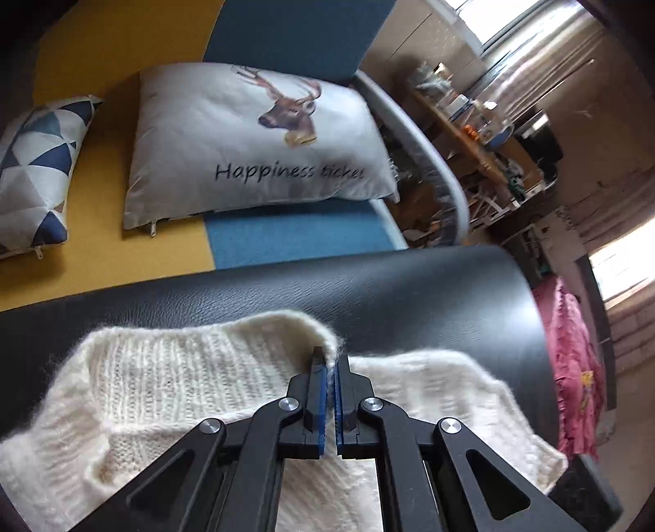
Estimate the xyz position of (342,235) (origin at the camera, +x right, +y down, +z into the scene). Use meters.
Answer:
(0.029, -0.095, 0.457)

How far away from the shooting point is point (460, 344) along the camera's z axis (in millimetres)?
200

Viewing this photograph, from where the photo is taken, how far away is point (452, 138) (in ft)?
2.139

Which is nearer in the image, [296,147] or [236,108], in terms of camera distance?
[236,108]

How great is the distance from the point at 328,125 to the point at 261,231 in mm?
219

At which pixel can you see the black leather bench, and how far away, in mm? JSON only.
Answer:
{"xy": [368, 286], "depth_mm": 175}

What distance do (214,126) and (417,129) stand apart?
42.0cm

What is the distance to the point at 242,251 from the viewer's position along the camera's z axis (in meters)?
0.337

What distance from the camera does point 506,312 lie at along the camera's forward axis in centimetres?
29.4

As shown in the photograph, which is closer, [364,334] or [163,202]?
[364,334]

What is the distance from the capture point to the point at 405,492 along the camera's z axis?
41mm

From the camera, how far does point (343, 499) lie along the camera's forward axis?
8.8 centimetres

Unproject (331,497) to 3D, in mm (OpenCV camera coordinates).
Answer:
(2, 98, 87)

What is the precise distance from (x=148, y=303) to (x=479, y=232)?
2.298 metres

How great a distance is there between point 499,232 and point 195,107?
261.8cm

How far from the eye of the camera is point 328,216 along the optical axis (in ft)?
1.509

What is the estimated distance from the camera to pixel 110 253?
230 mm

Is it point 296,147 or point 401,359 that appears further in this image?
point 296,147
